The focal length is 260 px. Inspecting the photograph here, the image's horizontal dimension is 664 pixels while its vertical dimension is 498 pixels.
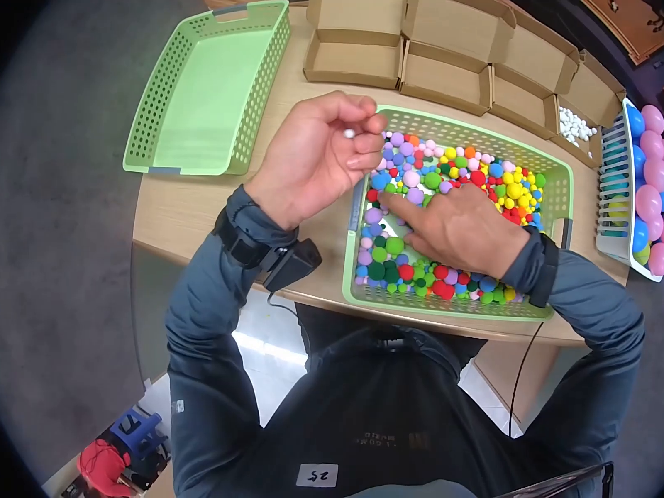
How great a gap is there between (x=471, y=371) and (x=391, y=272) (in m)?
1.104

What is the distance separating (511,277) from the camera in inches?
8.23

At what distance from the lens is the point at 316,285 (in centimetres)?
40.5

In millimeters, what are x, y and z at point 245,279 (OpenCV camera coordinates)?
(-88, 31, 248)

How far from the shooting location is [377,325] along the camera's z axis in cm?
49.6

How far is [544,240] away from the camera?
7.57 inches

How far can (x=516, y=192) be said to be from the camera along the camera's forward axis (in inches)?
12.17

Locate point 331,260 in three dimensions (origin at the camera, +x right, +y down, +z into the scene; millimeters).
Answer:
(-1, 17, 393)

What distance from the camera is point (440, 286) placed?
0.335m

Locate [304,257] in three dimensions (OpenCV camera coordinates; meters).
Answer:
(-0.025, 0.008, 0.231)

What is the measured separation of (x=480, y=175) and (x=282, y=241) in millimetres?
315

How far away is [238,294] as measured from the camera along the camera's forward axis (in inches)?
9.98

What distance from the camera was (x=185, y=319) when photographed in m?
0.256

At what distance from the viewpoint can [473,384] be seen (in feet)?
3.346

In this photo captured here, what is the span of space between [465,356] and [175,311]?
625 mm
